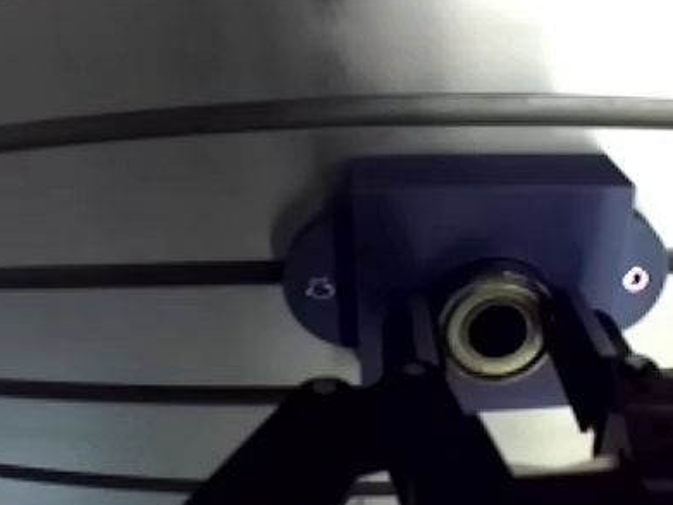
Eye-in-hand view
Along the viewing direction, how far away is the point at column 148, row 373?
Roughly 22.7 centimetres.
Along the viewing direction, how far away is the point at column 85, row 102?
Roughly 18.0 centimetres.
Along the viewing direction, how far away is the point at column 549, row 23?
Roughly 16.4 centimetres.
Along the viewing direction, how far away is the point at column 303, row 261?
Roughly 19.2 centimetres.
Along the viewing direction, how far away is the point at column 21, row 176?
Roughly 19.3 centimetres.
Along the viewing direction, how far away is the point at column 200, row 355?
Roughly 22.2 centimetres.
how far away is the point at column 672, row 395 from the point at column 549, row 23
Just about 10.2 centimetres.
